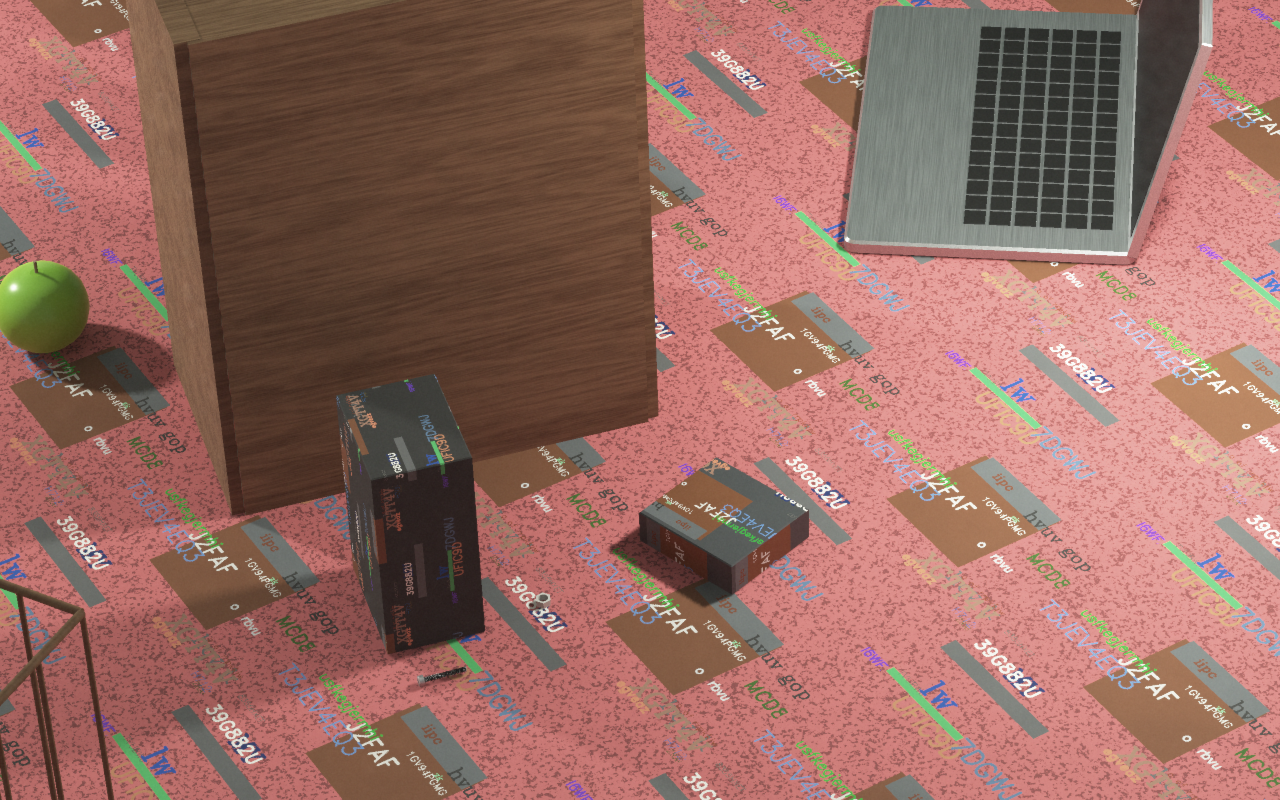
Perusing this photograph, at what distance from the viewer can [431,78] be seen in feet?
8.780

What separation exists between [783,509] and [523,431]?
0.680 ft

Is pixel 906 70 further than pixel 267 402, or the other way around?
pixel 906 70

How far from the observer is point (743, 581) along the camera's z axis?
2.773 metres

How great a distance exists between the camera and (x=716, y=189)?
313.1 cm

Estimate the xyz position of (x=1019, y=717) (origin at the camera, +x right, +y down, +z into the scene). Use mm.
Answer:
(248, 207, 2669)

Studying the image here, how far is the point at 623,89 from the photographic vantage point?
2731mm

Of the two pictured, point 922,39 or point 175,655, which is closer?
point 175,655

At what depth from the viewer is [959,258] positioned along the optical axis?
3053mm

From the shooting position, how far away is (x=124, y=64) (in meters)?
3.287

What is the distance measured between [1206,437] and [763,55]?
575mm

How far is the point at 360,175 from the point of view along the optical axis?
2.705m

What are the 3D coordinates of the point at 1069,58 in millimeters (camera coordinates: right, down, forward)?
(339, -270, 3229)

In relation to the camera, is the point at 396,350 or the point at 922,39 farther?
the point at 922,39

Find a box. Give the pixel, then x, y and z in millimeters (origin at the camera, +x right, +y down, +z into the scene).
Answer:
(724,525), at (58, 86, 2786)

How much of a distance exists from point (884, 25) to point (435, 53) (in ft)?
2.287

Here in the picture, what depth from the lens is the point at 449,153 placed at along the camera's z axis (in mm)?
2717

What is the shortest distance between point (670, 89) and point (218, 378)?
1.976 feet
